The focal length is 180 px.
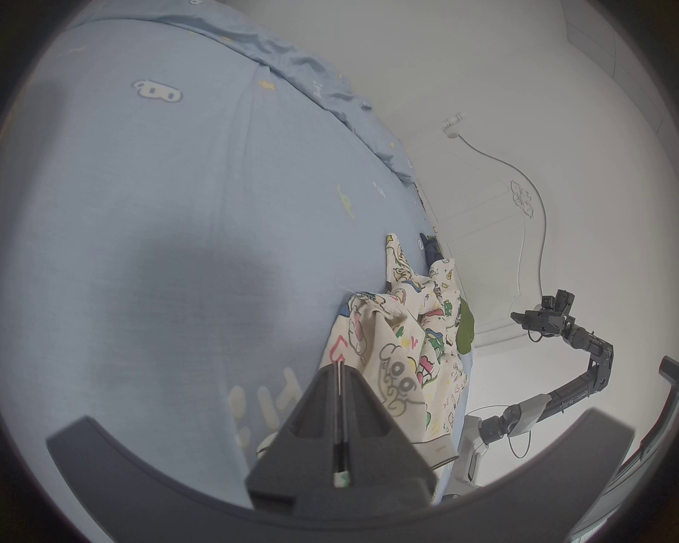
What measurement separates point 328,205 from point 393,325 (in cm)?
14.4

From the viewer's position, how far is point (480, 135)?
79.4cm

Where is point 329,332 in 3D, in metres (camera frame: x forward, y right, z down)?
(0.137, -0.008, 0.047)

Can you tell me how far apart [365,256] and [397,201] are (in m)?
0.36

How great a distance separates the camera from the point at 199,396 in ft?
0.20

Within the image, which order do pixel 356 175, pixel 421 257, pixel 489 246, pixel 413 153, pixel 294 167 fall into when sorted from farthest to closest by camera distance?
pixel 413 153 > pixel 489 246 > pixel 421 257 > pixel 356 175 > pixel 294 167

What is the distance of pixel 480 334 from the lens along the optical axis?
31.90 inches

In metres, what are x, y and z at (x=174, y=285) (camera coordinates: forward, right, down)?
(0.069, -0.079, 0.007)

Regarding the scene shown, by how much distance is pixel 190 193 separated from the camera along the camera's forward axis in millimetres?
87

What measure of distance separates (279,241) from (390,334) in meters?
0.10

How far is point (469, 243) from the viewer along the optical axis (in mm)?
877

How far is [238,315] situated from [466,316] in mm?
652

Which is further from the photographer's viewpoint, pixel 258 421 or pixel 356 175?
pixel 356 175

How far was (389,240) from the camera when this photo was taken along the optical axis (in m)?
0.29

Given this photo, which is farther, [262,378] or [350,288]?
[350,288]

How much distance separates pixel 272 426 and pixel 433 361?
16.9cm

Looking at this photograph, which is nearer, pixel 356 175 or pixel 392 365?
pixel 392 365

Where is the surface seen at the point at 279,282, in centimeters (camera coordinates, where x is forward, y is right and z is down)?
(11.9, -4.0, 0.7)

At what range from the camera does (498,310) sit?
75.9cm

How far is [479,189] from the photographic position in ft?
2.72

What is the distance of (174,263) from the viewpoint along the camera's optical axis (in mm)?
72

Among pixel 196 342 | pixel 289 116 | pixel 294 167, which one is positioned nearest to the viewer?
pixel 196 342

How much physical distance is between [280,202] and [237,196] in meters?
0.04
